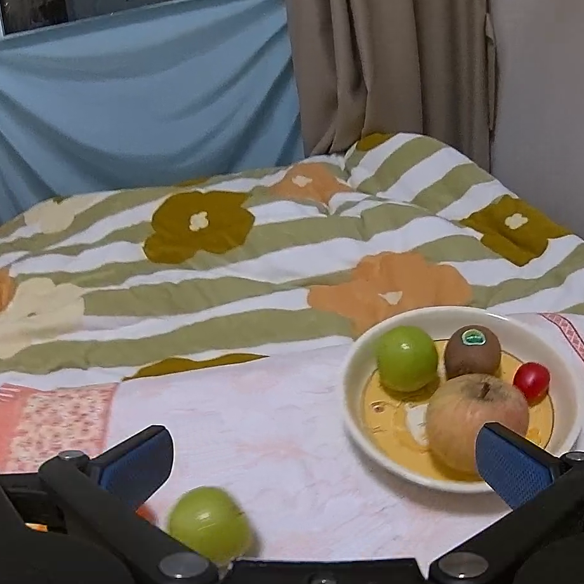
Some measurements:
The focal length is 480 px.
Input: To blur out the kiwi for privacy, which half of the image should I blur, left or right?
A: left
B: right
Output: B
Input: In a Ken Burns effect going from the small red tomato at [532, 379] to the green apple at [407, 357], does the view drift right or left?
A: left
B: right
Output: A
